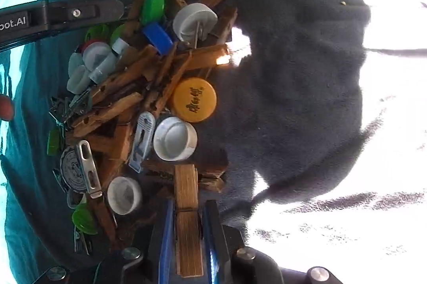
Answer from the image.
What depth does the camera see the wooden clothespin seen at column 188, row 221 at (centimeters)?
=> 11.7 cm from the camera.
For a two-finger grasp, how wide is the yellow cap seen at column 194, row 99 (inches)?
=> Around 1.1 in, I'd say.
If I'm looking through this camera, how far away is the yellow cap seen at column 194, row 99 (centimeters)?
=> 14.4 cm.
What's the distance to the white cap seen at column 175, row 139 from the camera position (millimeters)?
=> Somewhere near 153 mm.
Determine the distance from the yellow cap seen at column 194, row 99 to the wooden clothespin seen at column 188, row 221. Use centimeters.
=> Approximately 7.0 cm.
